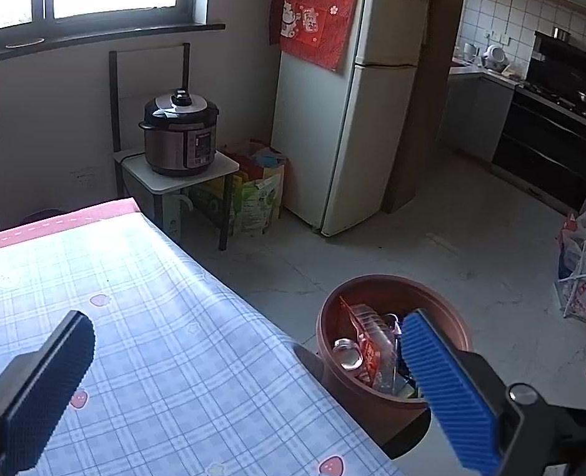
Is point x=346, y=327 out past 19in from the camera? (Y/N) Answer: Y
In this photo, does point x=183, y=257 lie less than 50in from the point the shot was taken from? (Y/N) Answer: Y
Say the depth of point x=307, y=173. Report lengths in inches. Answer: Somewhere near 73.0in.
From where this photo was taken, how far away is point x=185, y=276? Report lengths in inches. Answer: The depth is 21.3in.
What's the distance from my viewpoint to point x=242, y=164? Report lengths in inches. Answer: I'd say 72.2in.
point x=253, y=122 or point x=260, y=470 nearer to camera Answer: That would be point x=260, y=470.
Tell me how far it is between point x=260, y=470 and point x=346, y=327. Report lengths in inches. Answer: roughly 12.2in
